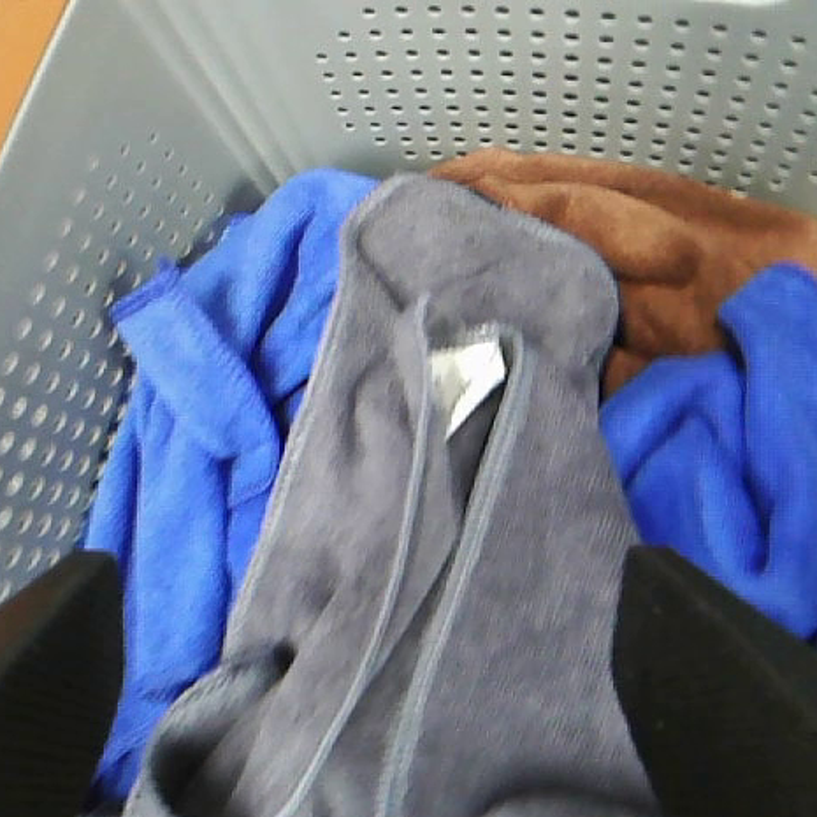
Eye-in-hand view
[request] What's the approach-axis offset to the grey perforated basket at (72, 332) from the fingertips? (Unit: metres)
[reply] I'd say 0.147 m.
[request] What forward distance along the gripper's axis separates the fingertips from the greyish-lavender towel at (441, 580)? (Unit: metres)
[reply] About 0.087 m along the axis.
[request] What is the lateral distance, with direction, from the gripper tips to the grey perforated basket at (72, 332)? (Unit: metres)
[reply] Something like 0.085 m left.
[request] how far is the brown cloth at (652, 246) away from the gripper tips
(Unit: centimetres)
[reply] About 22.3 cm straight-line.
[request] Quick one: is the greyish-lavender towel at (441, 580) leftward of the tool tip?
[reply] No
